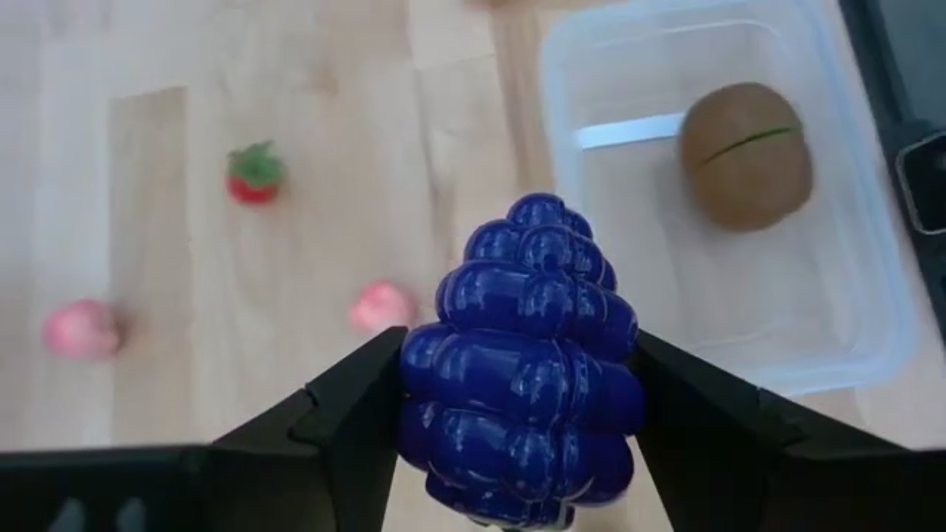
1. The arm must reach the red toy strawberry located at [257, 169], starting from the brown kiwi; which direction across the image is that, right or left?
left
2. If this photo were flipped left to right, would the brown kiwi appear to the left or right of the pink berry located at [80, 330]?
left
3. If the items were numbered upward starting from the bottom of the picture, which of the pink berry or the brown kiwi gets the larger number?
the brown kiwi
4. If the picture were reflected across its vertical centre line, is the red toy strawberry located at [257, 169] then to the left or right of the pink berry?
left
